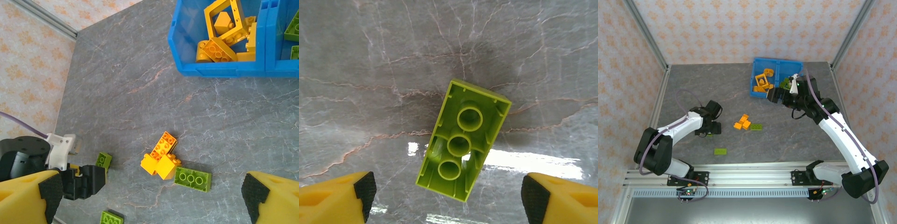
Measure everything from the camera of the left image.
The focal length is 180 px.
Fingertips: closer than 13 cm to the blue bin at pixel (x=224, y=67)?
No
